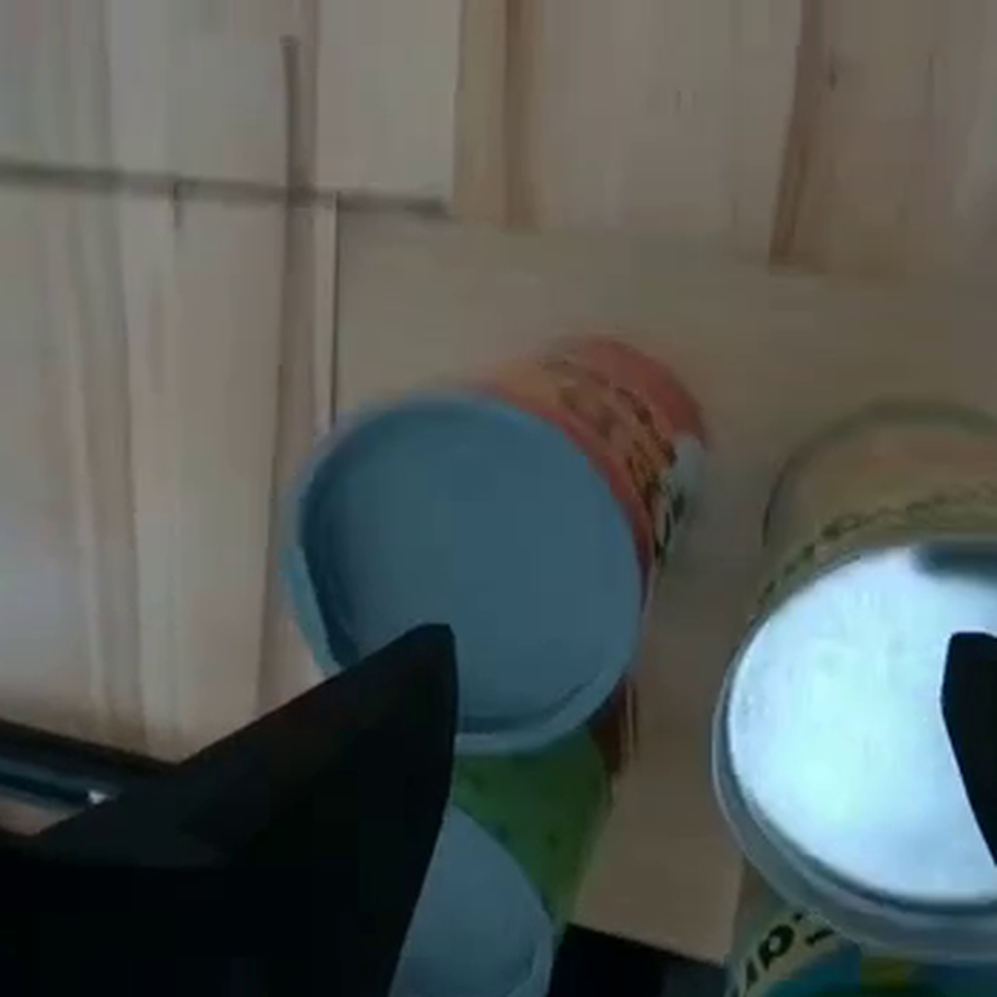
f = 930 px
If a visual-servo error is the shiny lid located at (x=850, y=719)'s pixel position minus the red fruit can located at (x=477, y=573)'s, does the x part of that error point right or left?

right

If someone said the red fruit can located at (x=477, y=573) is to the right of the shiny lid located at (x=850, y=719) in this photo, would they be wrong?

yes

